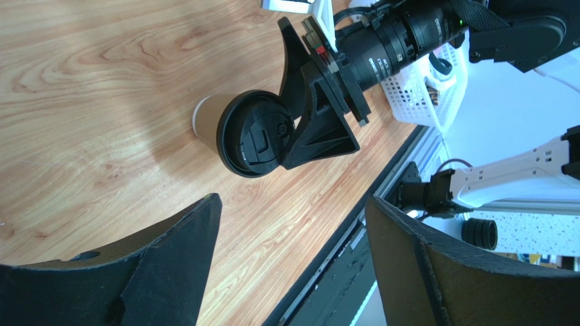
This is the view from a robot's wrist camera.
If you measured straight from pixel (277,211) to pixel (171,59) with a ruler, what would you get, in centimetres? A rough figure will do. Looks like 24 cm.
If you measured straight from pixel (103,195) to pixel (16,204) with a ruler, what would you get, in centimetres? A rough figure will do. Looks like 6 cm.
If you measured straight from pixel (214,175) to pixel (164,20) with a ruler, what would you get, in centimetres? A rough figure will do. Looks like 19 cm.
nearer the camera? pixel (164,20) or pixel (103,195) The nearer one is pixel (103,195).
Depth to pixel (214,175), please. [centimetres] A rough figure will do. Estimated at 37 cm.
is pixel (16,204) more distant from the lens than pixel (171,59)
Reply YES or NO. NO
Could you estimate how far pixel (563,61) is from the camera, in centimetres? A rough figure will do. Looks like 22 cm.
